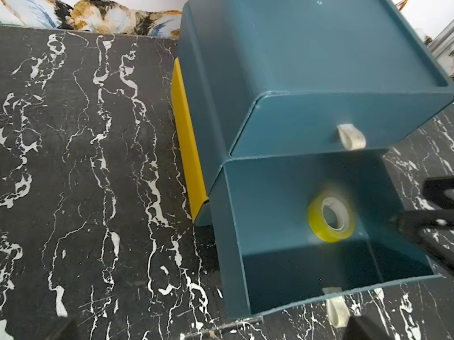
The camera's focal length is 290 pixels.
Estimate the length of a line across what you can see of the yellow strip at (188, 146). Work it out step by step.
Actual size ≈ 19.4 cm
Edge pixels: (174, 62), (200, 209)
Apparent size = √((200 - 174)² + (209 - 62)²) = 149 px
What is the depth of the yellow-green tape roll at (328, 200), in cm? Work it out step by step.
Actual size ≈ 5.2 cm
Edge pixels: (309, 223), (352, 209)
Apparent size = √((352 - 309)² + (223 - 209)²) = 45 px
Depth = focal length · actual size / apparent size = 290 · 5.2 / 45 = 33.5 cm
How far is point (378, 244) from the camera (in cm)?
31.0
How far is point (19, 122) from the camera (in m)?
0.369
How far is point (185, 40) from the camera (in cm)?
33.1
